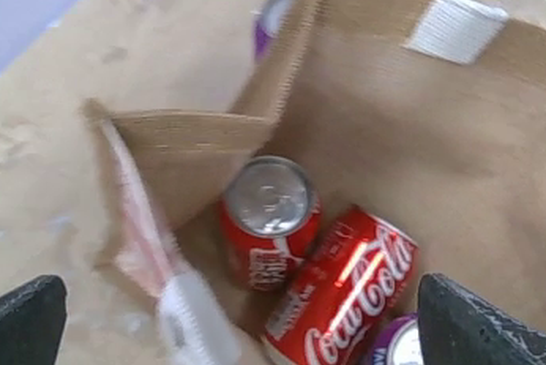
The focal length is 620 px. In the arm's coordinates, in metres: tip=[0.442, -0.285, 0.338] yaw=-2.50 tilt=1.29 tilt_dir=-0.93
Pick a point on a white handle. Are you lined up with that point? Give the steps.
White handle: at (196, 329)
Spot straight below the gripper: (250, 354)
Gap right in the picture ≈ -0.018 m
Gap up in the picture ≈ 0.006 m
Picture right, in the arm's axes = (cos(yaw), sin(yaw)) = (cos(-2.50), sin(-2.50)) = (-0.801, -0.598)
Picture up, in the arm's axes = (-sin(yaw), cos(yaw)) = (0.598, -0.801)
Move = gap right · picture right + gap up · picture up = -0.018 · (-0.801, -0.598) + 0.006 · (0.598, -0.801) = (0.018, 0.006) m
Target = tip + move = (0.442, -0.285) + (0.018, 0.006) = (0.460, -0.279) m
Length of the move = √(0.018² + 0.006²) = 0.019 m
Lined up (within 0.02 m)? 0.019 < 0.02, so yes
